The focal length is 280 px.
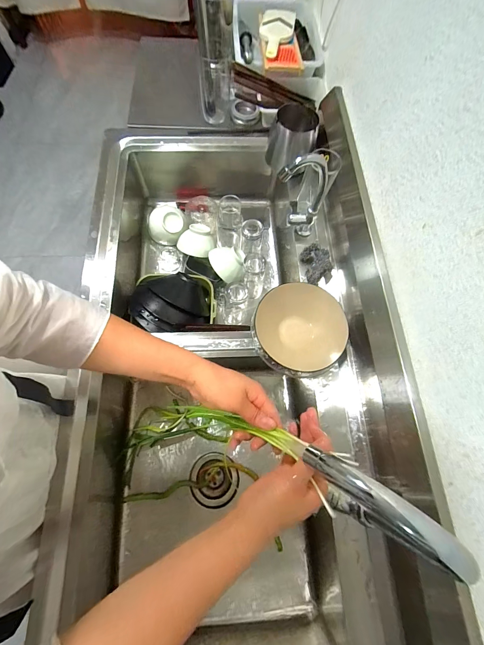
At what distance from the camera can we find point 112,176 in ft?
2.164

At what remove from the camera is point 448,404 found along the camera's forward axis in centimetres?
39.4

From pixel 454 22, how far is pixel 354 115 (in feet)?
0.888

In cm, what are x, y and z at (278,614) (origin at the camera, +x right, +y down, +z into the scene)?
(7.0, 57.8, 58.8)

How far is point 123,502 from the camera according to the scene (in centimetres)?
63.1

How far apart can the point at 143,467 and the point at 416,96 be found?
0.868m

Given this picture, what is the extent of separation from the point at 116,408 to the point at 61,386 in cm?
20.6

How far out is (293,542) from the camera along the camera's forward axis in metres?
0.639

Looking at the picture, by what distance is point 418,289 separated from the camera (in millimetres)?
442

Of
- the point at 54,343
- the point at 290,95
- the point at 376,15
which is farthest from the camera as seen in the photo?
the point at 290,95

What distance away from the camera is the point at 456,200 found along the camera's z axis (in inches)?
14.39

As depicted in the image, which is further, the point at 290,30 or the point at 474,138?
the point at 290,30

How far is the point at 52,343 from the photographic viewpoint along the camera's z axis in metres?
0.313

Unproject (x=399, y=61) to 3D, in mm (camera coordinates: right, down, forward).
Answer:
(262, -438, 468)

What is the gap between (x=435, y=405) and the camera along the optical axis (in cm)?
41.9

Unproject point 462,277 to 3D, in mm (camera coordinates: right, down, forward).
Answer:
(278, -58, 366)

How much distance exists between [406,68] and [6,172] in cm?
191.4

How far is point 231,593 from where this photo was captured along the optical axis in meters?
0.611

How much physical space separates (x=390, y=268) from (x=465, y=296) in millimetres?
154

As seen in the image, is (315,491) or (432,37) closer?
(315,491)

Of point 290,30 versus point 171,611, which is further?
point 290,30

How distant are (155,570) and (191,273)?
0.588 meters

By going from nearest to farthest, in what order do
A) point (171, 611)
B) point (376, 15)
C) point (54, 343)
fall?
point (171, 611), point (54, 343), point (376, 15)
